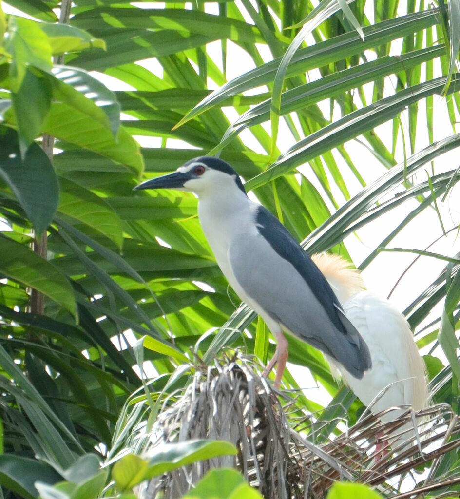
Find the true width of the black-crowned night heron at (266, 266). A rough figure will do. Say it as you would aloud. thirteen centimetres
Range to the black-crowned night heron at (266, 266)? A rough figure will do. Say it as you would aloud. one hundred ninety-three centimetres
